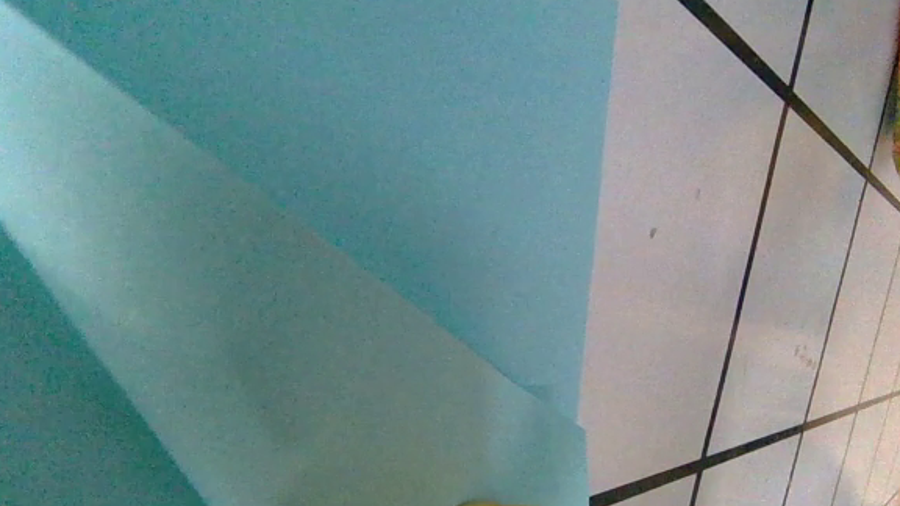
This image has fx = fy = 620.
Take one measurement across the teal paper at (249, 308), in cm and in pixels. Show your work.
True span ≈ 2.5 cm
Edge pixels: (156, 435), (310, 228)
Span in pixels = √((310 − 156)² + (435 − 228)²) = 258 px
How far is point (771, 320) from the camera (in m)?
0.186
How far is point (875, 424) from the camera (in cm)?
37.1
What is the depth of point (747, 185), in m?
0.151
